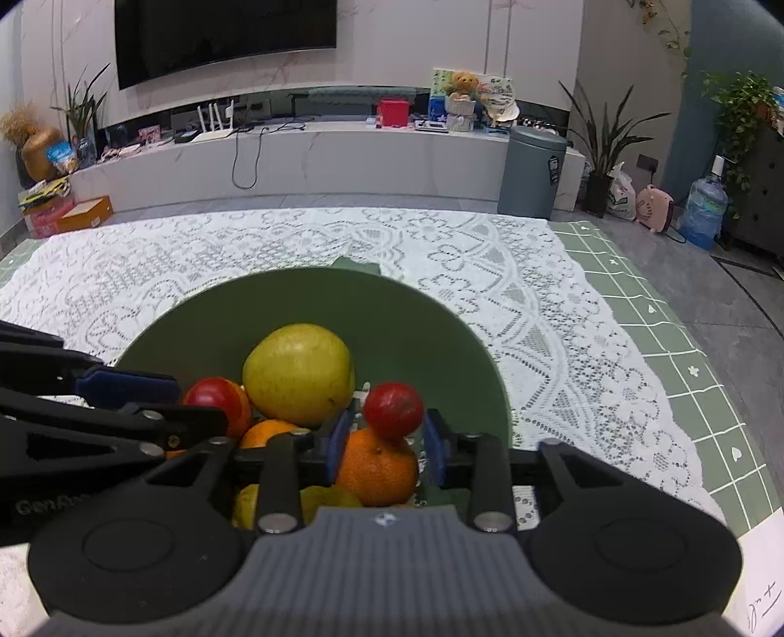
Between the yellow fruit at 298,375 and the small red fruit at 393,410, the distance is 7.4 centimeters.
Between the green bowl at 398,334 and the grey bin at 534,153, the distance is 136.5 centimeters.
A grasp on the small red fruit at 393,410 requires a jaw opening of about 2.4 centimeters.
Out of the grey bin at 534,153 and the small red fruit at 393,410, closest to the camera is the small red fruit.
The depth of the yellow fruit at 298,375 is 19.5 centimeters.
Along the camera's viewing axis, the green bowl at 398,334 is 22.1 centimeters out.
